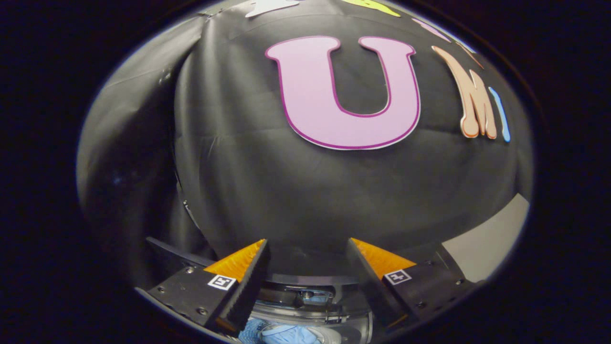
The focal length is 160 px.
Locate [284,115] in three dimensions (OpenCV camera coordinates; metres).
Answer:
(-0.043, -0.125, 0.250)

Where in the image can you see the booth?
(295, 191)

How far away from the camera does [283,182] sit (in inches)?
11.31

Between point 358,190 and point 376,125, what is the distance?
0.14 m

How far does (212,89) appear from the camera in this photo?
0.20m

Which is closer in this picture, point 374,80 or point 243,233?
point 374,80

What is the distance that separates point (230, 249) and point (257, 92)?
1.293 feet

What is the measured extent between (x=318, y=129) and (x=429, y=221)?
1.154 ft

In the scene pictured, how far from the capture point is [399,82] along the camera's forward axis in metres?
0.20

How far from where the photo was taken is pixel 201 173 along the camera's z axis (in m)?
0.24

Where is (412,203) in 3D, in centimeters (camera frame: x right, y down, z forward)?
(22.6, 6.3, 28.6)

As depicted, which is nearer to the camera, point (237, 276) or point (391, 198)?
point (237, 276)

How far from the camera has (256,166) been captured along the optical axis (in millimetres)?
270

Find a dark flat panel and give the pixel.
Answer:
(164,252)

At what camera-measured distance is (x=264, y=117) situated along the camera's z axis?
243 millimetres

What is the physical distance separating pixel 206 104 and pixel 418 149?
0.41 m

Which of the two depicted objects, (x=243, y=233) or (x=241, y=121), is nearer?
(x=241, y=121)

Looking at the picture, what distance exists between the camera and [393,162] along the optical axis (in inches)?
10.50

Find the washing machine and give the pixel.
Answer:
(310, 298)

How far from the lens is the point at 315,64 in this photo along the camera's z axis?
0.20 metres

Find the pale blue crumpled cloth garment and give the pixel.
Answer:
[281,335]
